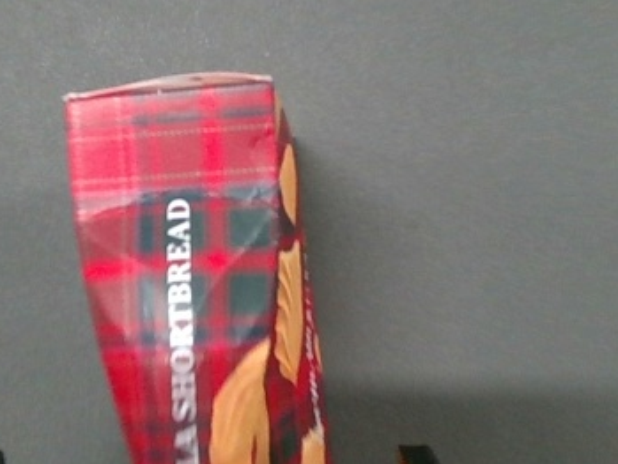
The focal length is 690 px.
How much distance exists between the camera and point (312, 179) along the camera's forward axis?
0.23 meters

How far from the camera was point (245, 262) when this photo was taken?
0.404ft

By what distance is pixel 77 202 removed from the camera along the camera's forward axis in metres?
0.12

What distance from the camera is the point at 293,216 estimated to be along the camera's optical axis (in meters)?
0.20

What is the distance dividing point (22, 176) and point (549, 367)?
0.618 ft

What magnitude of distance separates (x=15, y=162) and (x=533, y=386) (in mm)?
190

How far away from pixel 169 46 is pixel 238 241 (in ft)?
0.43

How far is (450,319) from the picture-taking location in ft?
0.76

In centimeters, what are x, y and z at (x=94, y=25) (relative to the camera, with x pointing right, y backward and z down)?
(-7.3, -22.9, -7.1)

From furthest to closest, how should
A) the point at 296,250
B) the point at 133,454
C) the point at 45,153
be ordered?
the point at 45,153 → the point at 296,250 → the point at 133,454

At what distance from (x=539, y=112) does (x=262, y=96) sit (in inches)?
5.37

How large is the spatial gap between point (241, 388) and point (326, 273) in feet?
0.36

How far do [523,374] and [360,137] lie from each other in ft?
0.31

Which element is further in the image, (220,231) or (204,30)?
(204,30)

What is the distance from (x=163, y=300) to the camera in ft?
0.38

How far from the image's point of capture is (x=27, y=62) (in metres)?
0.23

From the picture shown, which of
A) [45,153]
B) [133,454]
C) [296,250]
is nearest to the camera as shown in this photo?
[133,454]

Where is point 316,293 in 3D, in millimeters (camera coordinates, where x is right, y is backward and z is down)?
(2, -231, 20)

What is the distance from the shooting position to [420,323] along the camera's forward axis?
0.760 feet

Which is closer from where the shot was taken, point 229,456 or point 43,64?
point 229,456

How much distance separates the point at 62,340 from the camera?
0.23 m

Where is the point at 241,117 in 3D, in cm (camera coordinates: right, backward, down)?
(-1.2, -12.5, -2.1)

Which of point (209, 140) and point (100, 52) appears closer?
point (209, 140)
